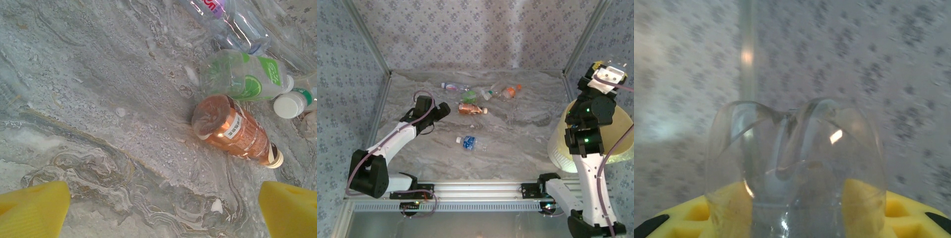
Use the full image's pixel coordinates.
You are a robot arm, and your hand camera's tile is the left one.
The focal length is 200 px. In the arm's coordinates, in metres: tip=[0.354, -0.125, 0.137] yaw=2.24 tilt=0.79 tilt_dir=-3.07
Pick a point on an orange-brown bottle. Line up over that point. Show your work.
Orange-brown bottle: pixel (233, 128)
Spot straight below the gripper: (104, 172)
Offset right in the picture ≈ 0.114 m
Offset up in the picture ≈ 0.044 m
Picture right, in the arm's axes = (cos(yaw), sin(yaw)) = (cos(2.24), sin(2.24)) = (-0.620, 0.784)
Picture up, in the arm's axes = (-sin(yaw), cos(yaw)) = (-0.784, -0.620)
Move = offset right × picture right + offset up × picture up = 0.114 × (-0.620, 0.784) + 0.044 × (-0.784, -0.620) = (-0.105, 0.062) m
Goal = tip + move = (0.354, -0.125) + (-0.105, 0.062) = (0.249, -0.063) m
Length of the move = √((-0.105)² + 0.062²) = 0.122 m
Already lined up (within 0.02 m)? 0.122 ≥ 0.02, so no
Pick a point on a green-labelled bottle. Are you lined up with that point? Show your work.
Green-labelled bottle: pixel (242, 77)
Spot straight below the gripper: (104, 172)
Offset right in the picture ≈ 0.141 m
Offset up in the picture ≈ 0.108 m
Picture right, in the arm's axes = (cos(yaw), sin(yaw)) = (cos(2.24), sin(2.24)) = (-0.620, 0.784)
Picture up, in the arm's axes = (-sin(yaw), cos(yaw)) = (-0.784, -0.620)
Move = offset right × picture right + offset up × picture up = 0.141 × (-0.620, 0.784) + 0.108 × (-0.784, -0.620) = (-0.172, 0.044) m
Goal = tip + move = (0.354, -0.125) + (-0.172, 0.044) = (0.182, -0.081) m
Length of the move = √((-0.172)² + 0.044²) = 0.178 m
Lined up (within 0.02 m)? 0.178 ≥ 0.02, so no
